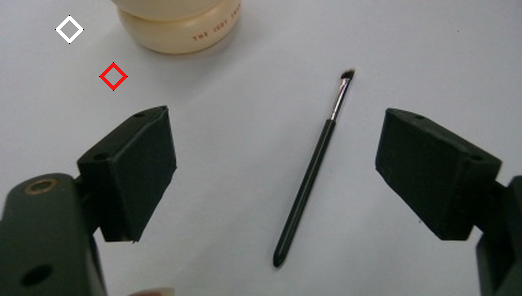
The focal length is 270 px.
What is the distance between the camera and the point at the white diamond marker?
around 24.3 centimetres
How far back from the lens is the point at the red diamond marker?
around 21.8 centimetres
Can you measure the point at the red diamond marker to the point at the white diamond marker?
around 7.8 centimetres
